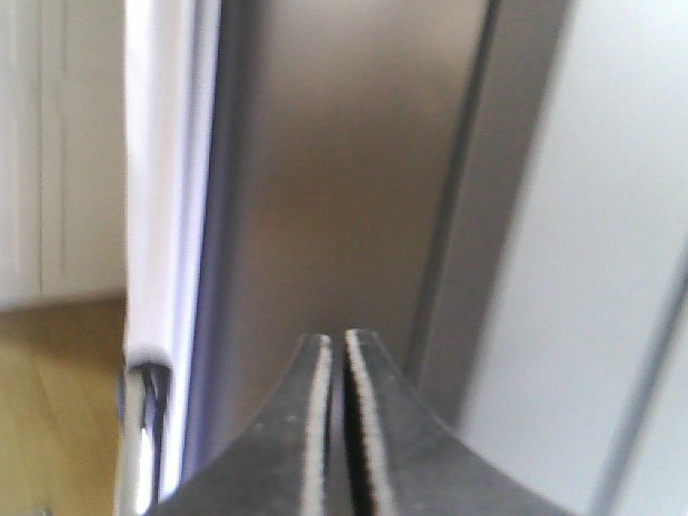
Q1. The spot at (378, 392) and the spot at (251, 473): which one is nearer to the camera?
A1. spot at (251, 473)

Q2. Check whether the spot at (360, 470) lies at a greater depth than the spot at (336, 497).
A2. No.

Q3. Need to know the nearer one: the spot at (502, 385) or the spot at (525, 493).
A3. spot at (525, 493)

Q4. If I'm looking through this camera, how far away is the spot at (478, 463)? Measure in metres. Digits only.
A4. 0.07

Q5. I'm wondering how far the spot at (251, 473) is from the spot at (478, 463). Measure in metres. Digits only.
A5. 0.03

